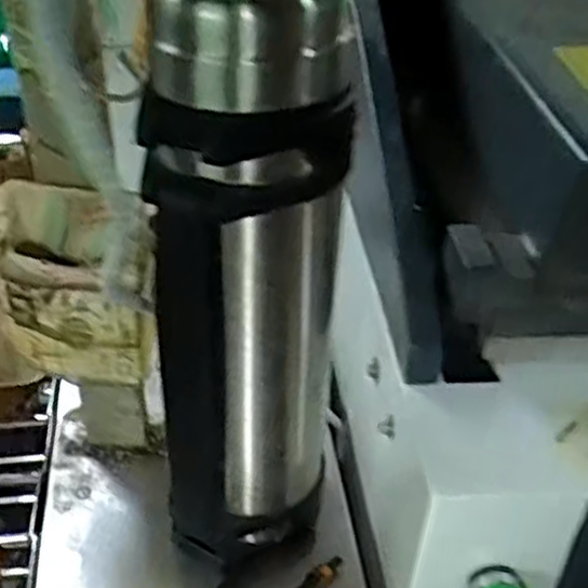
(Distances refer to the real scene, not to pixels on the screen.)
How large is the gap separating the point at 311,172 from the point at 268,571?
12.21 inches

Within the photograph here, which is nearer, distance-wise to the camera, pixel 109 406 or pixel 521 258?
pixel 521 258

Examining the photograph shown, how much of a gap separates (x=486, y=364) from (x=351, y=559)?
17.1 centimetres

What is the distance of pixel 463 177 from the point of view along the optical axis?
23.35 inches

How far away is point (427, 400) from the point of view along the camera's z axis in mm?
526

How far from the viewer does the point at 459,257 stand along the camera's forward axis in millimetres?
526

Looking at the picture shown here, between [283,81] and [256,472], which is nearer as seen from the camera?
[283,81]

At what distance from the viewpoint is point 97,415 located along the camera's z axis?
0.649 meters

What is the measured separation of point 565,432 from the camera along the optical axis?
0.504 meters

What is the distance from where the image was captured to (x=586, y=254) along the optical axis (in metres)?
0.530

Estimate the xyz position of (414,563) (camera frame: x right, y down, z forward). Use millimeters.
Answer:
(76, 170, 503)

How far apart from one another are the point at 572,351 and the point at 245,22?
1.041 feet

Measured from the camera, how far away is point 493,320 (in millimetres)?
531

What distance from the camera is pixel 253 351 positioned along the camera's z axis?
1.592 ft

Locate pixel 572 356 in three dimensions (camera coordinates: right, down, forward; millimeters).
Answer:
(186, 43, 556)

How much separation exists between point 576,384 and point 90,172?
1.174 ft

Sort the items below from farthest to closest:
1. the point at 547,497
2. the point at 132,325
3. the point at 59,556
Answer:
1. the point at 59,556
2. the point at 132,325
3. the point at 547,497

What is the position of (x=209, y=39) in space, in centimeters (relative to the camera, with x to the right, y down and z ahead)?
(-4.0, -11.7, 38.0)

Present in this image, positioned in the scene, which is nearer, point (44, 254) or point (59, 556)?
point (44, 254)

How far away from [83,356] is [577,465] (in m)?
0.323

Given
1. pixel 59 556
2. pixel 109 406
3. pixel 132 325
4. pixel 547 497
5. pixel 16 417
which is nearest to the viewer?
pixel 547 497

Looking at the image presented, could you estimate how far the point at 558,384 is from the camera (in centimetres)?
57.0
